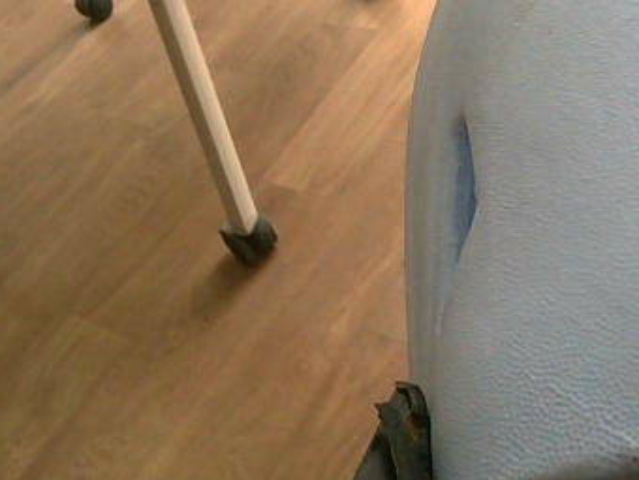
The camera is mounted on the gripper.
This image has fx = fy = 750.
1. is the camera less than 20 centimetres away from pixel (472, 324)
(yes/no)
yes
2. is the camera less than 5 centimetres away from pixel (506, 256)
(yes/no)
no
3. is the camera less than 4 centimetres away from pixel (517, 87)
(yes/no)
no
4. is the camera less than 100 centimetres away from pixel (215, 328)
(yes/no)
yes
5. is the camera less than 50 centimetres away from pixel (59, 76)
(yes/no)
no
6. is the camera less than 3 centimetres away from pixel (489, 411)
(yes/no)
no
7. Could you estimate how far pixel (348, 38) is from the camera (cm)?
100.4
